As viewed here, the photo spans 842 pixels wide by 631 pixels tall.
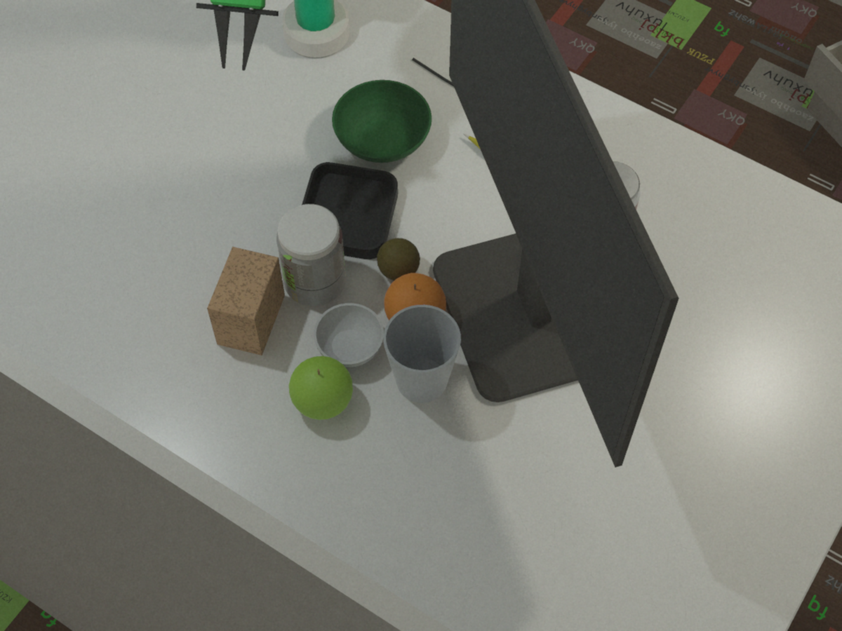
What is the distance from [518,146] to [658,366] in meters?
0.359

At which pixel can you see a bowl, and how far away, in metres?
[382, 120], 1.775 metres

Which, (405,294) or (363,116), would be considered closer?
(405,294)

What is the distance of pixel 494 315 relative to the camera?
5.301ft

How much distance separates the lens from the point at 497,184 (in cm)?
154.7

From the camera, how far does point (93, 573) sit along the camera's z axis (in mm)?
1572

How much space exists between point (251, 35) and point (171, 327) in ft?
1.267

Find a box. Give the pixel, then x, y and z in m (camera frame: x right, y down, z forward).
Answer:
(246, 301), at (-0.204, -0.017, 1.532)

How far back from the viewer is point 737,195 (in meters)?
1.719

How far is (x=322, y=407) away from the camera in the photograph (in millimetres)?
1507

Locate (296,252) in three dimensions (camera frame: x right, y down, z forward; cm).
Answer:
(-14.6, -7.4, 153.2)

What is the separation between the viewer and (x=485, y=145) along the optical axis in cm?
154.8

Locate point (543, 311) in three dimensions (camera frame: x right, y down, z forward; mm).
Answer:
(148, -5, 1583)

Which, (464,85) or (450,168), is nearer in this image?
(464,85)

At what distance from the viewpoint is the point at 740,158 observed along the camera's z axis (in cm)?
175.0

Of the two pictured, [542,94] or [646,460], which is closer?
[542,94]

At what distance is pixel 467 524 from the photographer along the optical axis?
1.490 meters

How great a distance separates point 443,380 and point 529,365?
0.402 feet

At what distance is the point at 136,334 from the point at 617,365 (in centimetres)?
64.3
